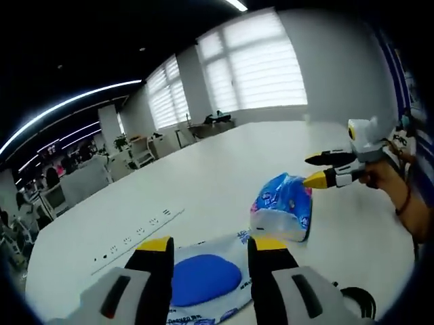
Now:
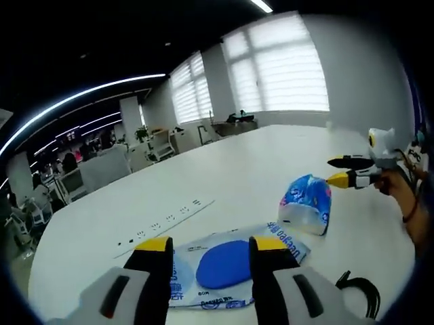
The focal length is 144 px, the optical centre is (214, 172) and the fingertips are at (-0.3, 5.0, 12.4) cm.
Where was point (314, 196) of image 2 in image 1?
[289, 199]
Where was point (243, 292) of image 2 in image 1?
[212, 310]
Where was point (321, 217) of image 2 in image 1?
[299, 221]
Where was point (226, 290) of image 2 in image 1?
[194, 308]
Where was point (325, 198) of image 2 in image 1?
[305, 198]
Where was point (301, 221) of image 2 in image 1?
[276, 228]
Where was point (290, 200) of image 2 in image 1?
[261, 205]
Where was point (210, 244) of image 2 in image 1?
[177, 258]
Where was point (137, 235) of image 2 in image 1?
[110, 250]
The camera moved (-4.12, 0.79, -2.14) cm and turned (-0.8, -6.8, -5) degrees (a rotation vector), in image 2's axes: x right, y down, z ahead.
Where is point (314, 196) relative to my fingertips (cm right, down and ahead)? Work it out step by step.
In image 1: (289, 199)
Lens distortion: too large to triangulate
Depth by eye ≈ 22.7 cm
Right of the camera ≈ 19.4 cm
Down from the camera ≈ 4.7 cm
Offset = (right, down, depth) − fingertips = (19.4, 4.7, 22.7) − (-0.3, 5.0, 12.4) = (19.7, -0.3, 10.3) cm
Between the fingers? no
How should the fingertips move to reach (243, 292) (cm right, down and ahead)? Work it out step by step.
In image 1: (212, 310)
Lens distortion: too large to triangulate
Depth by eye ≈ 13.9 cm
Right of the camera ≈ 3.8 cm
Down from the camera ≈ 15.9 cm
Offset = (right, down, depth) − fingertips = (3.8, 15.9, 13.9) − (-0.3, 5.0, 12.4) = (4.1, 10.9, 1.5) cm
Between the fingers? no
